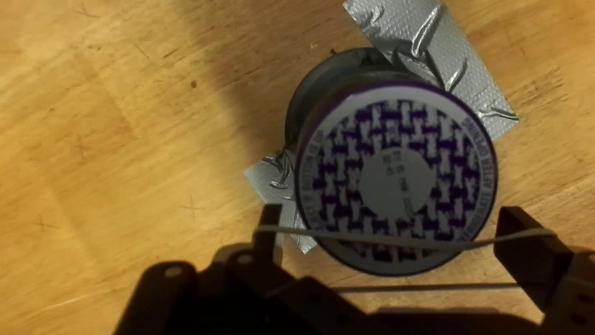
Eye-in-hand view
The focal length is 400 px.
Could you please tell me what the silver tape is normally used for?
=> Sticking things in place
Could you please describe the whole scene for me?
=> A container with a purple and white patterned top sits on a wooden surface, with strips of silver tape near it. Black gripper parts are visible along the bottom of the view, with a pale band stretched between them.
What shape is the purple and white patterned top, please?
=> Round
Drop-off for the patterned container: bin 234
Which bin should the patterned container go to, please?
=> It should go to bin 234.
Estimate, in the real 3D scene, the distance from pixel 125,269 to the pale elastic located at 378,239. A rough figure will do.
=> ~0.24m
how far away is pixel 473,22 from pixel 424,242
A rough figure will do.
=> ~0.17m
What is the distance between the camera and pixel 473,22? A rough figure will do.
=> ~0.24m
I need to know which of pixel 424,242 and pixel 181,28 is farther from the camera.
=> pixel 181,28
